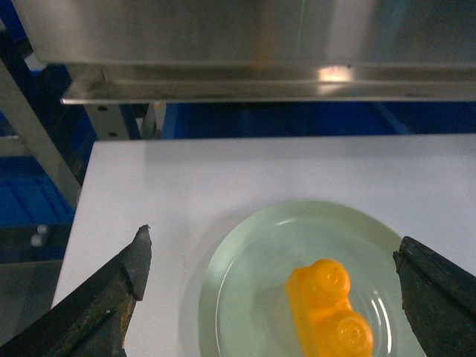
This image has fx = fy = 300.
To centre the orange-yellow block seen at (x=331, y=330) in view, should the wrist camera pan right or left?
(A) left (B) right
(B) right
If the gripper sweeps from the far right of the camera view to the far left, does it pass the orange-yellow block seen at (x=331, y=330) after or before passing its current position?
(A) after (B) before
(B) before
